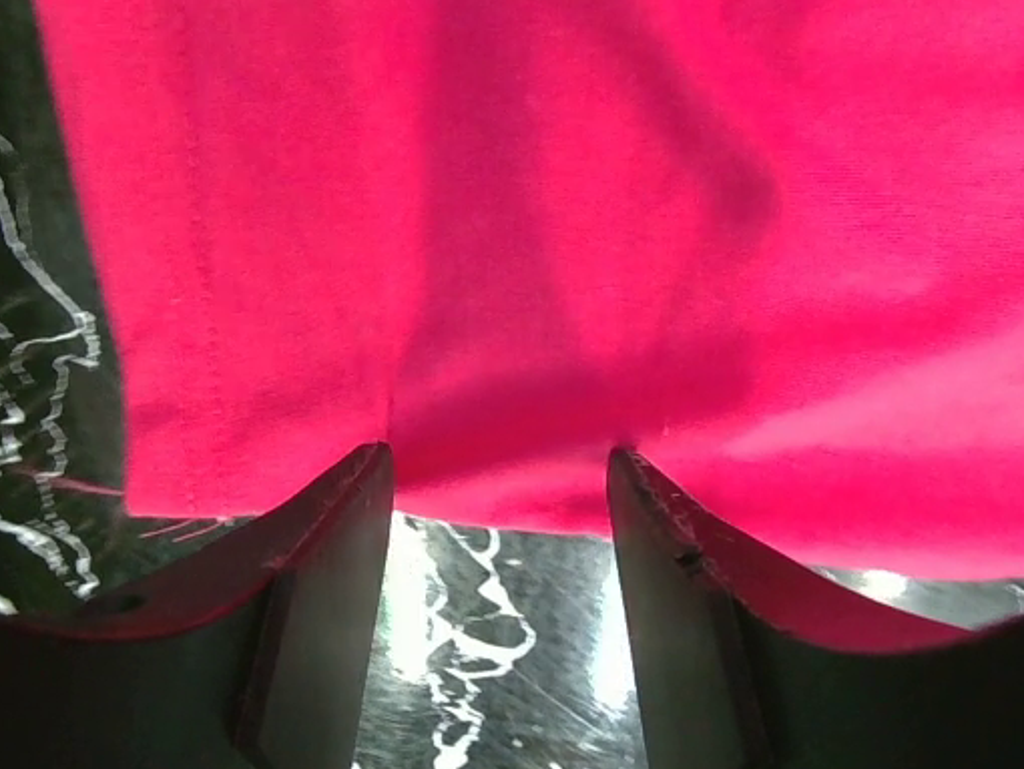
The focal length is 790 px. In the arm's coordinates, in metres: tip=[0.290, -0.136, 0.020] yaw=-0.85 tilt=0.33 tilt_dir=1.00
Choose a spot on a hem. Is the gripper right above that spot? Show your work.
Hem: at (527, 510)
Where the gripper would land: (502, 453)
Error right in the image ≈ 0.006 m
Error up in the image ≈ -0.016 m
Image right, in the arm's axes = (cos(yaw), sin(yaw)) = (cos(-0.85), sin(-0.85)) = (0.660, -0.751)
Image up, in the arm's axes = (-sin(yaw), cos(yaw)) = (0.751, 0.660)
Move = error right × image right + error up × image up = 0.006 × (0.660, -0.751) + (-0.016) × (0.751, 0.660) = (-0.008, -0.015) m
Target = tip + move = (0.290, -0.136) + (-0.008, -0.015) = (0.282, -0.151) m
Distance to move = √((-0.008)² + (-0.015)²) = 0.017 m
Lined up (within 0.02 m)? 0.017 < 0.02, so yes
